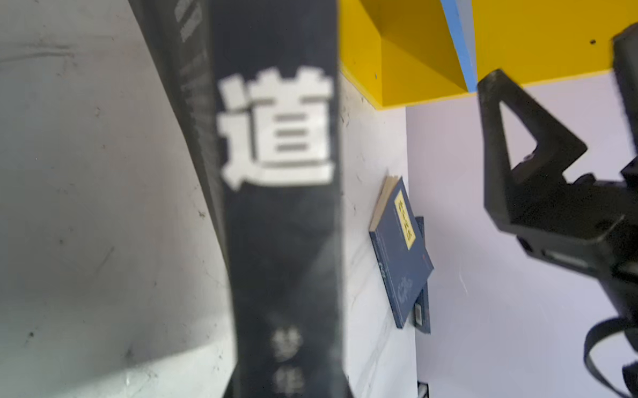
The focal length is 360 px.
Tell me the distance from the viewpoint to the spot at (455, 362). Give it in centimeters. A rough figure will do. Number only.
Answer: 75
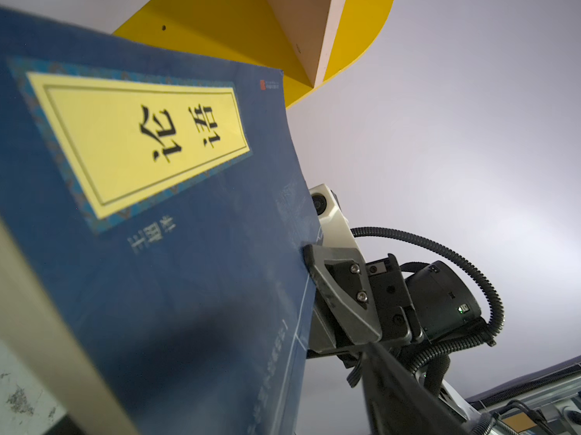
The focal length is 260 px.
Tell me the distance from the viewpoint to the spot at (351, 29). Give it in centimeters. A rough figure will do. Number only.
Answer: 30
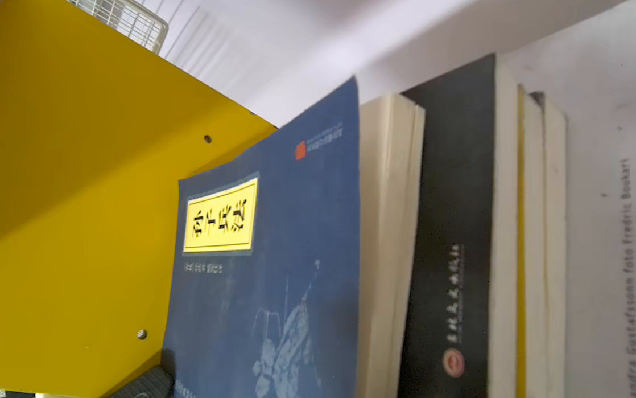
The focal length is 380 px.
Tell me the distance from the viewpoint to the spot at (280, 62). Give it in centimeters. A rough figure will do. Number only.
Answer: 41
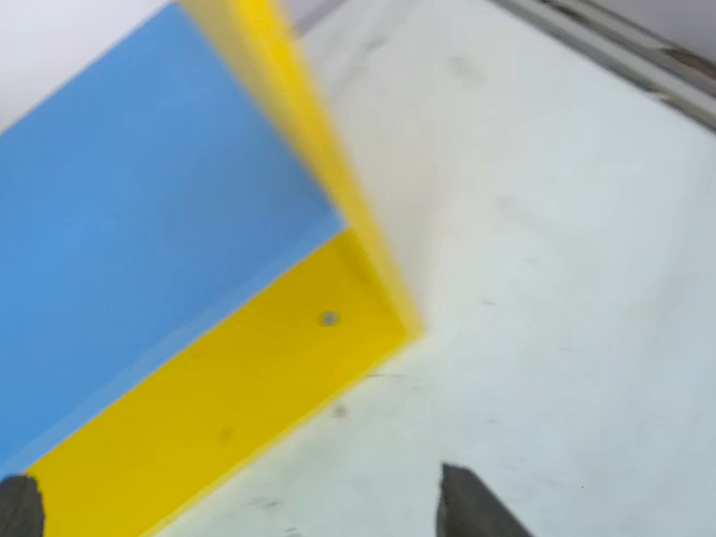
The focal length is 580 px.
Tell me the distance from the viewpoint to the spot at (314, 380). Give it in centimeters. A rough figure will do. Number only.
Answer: 36
